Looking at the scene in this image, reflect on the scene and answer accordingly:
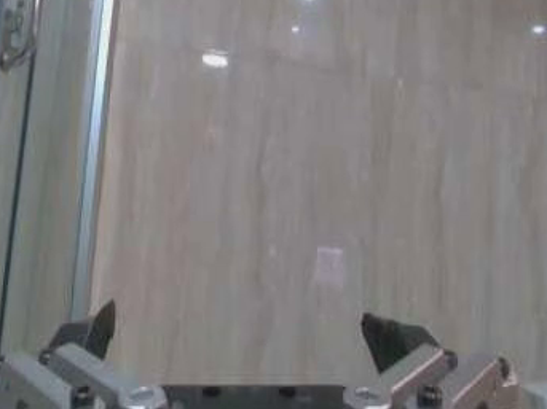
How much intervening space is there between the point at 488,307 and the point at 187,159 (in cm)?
67.8

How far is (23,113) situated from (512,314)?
1000 millimetres

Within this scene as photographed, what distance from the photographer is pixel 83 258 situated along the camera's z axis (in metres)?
1.017

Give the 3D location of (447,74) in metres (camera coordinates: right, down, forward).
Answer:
(0.379, -0.220, 1.189)

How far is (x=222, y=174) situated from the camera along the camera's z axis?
1.102 m

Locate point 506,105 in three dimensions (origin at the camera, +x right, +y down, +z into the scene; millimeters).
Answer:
(508, -166, 1198)

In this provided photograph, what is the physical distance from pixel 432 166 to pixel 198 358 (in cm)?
59.1

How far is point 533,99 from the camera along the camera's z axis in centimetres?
120.5

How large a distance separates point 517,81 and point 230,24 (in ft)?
2.135

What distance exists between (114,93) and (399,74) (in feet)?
2.084

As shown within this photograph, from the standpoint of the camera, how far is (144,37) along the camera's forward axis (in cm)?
111.7

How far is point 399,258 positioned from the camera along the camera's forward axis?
1131 mm

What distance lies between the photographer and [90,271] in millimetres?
1036

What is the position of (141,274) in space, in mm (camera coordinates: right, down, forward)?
(-279, 109, 1047)

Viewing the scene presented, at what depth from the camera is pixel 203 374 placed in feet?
3.361

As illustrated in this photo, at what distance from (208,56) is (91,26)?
25.8 cm

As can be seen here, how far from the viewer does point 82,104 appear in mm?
1042

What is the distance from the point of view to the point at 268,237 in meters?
1.092
